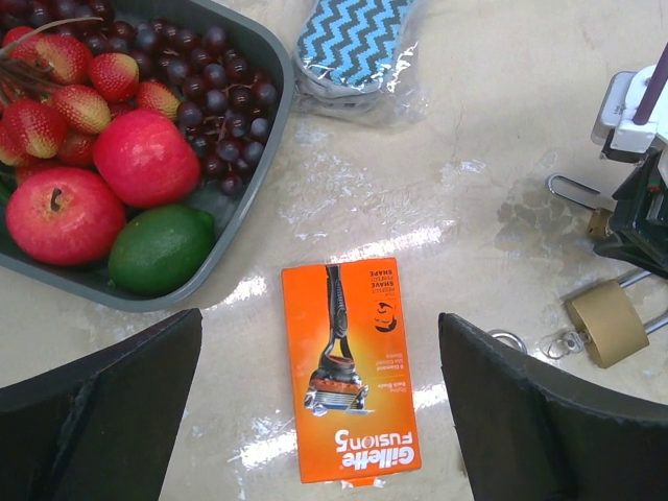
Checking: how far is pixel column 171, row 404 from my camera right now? Seen from the camera, pixel column 171, row 404 lies at a depth of 12 centimetres.
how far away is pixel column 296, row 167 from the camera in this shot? The depth at pixel column 296, row 167 is 38 centimetres.
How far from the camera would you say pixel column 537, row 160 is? By my estimate, pixel column 537, row 160 is 40 centimetres from the camera.
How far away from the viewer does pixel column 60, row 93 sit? Pixel column 60, row 93 has a depth from the camera of 30 centimetres.
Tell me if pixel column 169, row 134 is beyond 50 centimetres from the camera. No
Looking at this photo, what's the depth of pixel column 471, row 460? From the viewpoint of this photo, pixel column 471, row 460 is 11 centimetres away.
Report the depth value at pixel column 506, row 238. Looking through the camera, pixel column 506, row 238 is about 38 centimetres away.
